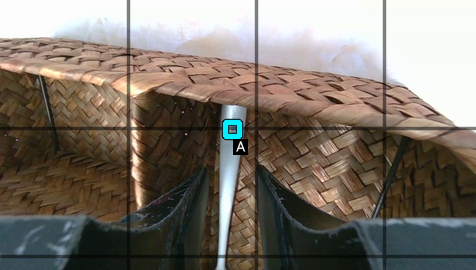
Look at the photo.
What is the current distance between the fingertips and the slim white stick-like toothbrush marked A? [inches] 1.0 inches
